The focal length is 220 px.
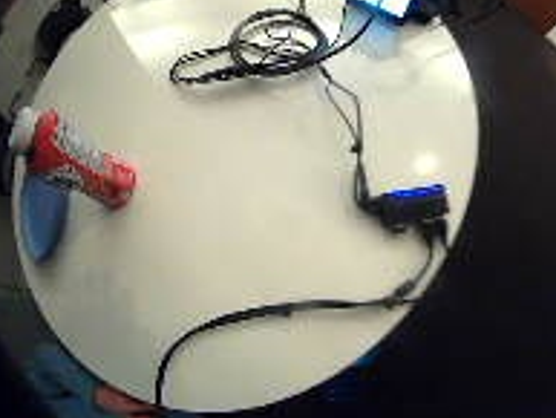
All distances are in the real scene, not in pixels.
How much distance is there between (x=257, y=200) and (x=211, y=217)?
6.1cm

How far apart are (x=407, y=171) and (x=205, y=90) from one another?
314mm

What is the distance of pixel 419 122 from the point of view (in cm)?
24.5

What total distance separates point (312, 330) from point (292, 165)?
7.70 inches

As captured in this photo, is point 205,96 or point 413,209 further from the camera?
point 205,96

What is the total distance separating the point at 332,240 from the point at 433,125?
22.0 cm

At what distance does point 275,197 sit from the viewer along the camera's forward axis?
0.857ft

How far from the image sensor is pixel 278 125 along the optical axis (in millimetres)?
276

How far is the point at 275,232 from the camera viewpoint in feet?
0.838

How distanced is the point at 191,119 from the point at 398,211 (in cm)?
30.2

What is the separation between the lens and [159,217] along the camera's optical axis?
0.282m

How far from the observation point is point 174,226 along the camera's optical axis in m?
0.276

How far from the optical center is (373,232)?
0.778 ft

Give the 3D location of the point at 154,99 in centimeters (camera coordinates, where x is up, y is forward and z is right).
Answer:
(16.8, 31.9, -21.5)

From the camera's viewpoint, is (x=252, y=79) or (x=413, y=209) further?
(x=252, y=79)

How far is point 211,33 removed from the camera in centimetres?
32.8

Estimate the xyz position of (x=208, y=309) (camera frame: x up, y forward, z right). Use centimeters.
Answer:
(-12.0, 25.5, -8.7)

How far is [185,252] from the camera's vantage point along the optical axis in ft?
0.881

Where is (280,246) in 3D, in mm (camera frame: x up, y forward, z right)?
(-43, 252, 2)

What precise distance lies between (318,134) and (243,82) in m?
0.143
